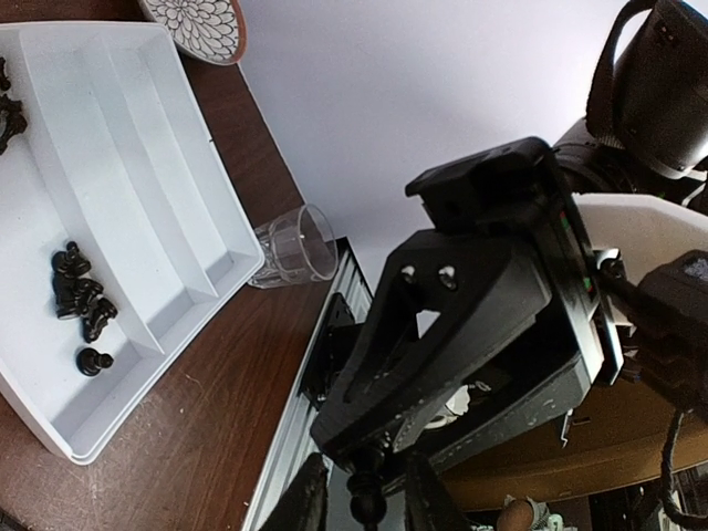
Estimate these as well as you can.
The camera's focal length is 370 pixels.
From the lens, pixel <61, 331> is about 7 in away.
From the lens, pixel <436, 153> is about 21 in away.
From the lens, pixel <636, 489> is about 101 in away.
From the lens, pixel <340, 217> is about 25 in away.
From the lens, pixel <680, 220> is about 3 in away.
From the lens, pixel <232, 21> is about 16 in away.
